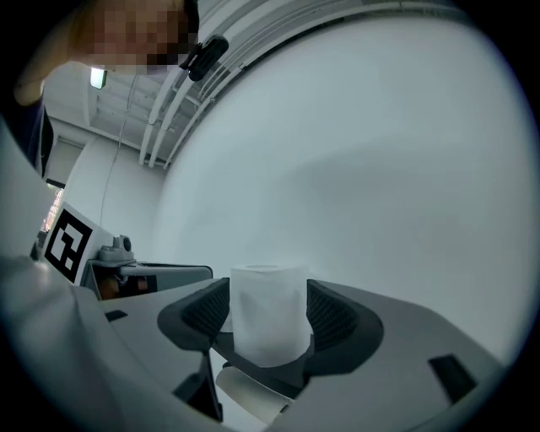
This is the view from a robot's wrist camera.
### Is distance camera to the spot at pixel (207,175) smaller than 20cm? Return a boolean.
false

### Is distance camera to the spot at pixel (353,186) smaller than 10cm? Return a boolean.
false

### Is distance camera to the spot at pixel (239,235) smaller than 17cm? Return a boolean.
false

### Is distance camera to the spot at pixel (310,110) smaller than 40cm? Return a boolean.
true

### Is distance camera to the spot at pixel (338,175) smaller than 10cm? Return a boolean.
false

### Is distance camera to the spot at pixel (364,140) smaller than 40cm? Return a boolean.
true

